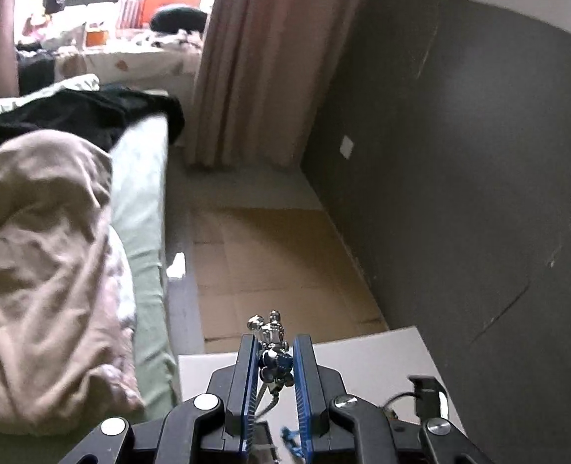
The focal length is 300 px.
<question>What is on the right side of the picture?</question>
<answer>It is a plain dark grey wall.</answer>
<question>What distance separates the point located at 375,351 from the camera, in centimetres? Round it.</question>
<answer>The point located at 375,351 is at a depth of 48 cm.</answer>
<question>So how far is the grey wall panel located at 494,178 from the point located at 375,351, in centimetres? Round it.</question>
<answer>Taking depth into account, the grey wall panel located at 494,178 and the point located at 375,351 are 60 cm apart.</answer>
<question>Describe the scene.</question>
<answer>A gripper with two dark fingers points into a room, with a white surface just below it and a flat brown sheet on the floor beyond. On the left is a bed-like surface with a beige blanket and dark cloth, and a curtain hangs at the back. A dark grey wall runs along the right.</answer>
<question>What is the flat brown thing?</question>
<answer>It looks like a flat sheet of cardboard lying on the floor.</answer>
